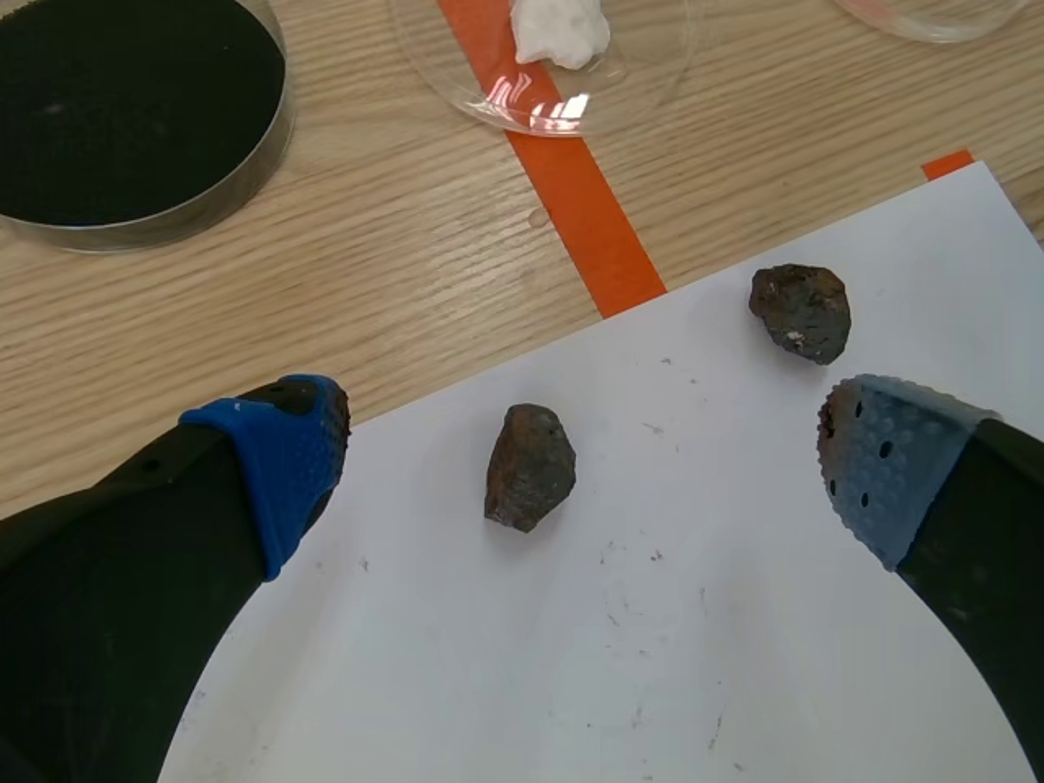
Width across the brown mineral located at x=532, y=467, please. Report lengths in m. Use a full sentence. The width of the brown mineral located at x=532, y=467 is 0.020 m.
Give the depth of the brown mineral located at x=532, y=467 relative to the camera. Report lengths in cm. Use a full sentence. The depth of the brown mineral located at x=532, y=467 is 13.2 cm.
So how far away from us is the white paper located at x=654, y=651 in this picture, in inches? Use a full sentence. The distance between the lens and the white paper located at x=654, y=651 is 5.8 in.
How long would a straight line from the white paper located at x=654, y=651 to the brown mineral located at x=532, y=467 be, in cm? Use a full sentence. As the crow flies, the white paper located at x=654, y=651 to the brown mineral located at x=532, y=467 is 5.4 cm.
